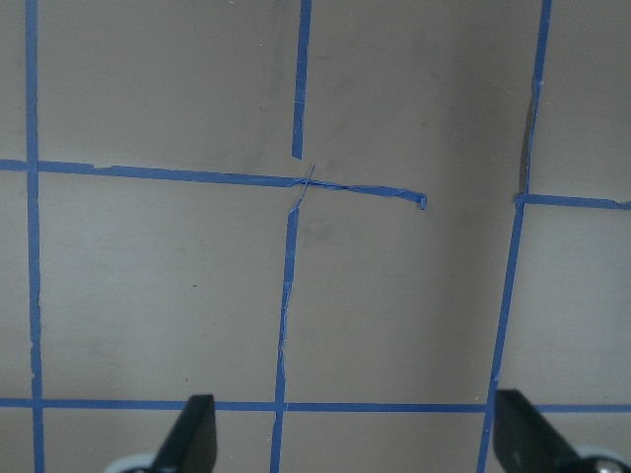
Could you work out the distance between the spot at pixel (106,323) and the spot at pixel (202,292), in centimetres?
9.9 centimetres
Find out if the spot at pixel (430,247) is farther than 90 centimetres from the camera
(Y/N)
N
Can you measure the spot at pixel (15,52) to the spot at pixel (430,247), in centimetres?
43.0 centimetres
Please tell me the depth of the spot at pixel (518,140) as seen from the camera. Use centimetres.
46.6 centimetres
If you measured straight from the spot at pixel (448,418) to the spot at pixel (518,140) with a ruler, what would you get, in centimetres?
31.0 centimetres
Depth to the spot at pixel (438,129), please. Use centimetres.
45.5 centimetres
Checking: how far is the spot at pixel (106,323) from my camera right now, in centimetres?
45.3 centimetres
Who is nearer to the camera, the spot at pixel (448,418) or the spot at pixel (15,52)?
the spot at pixel (15,52)
